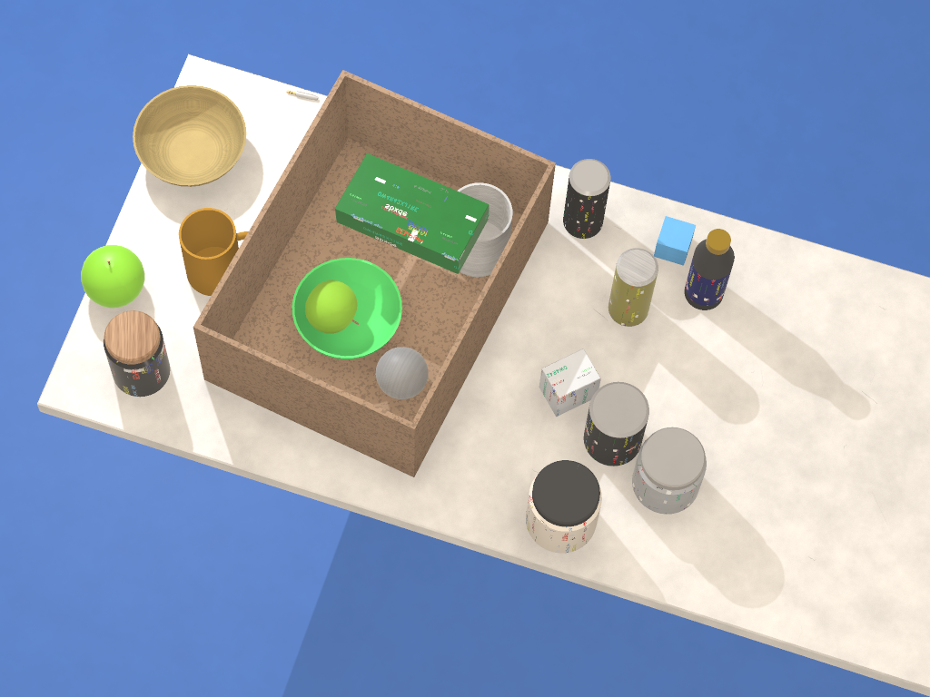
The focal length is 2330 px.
How far away from the viewer does the box near (412, 213) sit? I'd estimate 2.92 m.
Tell me how far into the scene the point at (720, 648) sits, measured from the camera. About 3.66 m from the camera.
Compute the depth of the point at (477, 407) in camera coordinates. Roughly 2.97 m from the viewpoint.
distance from camera to the bottle near (709, 270)? The depth is 2.93 m.
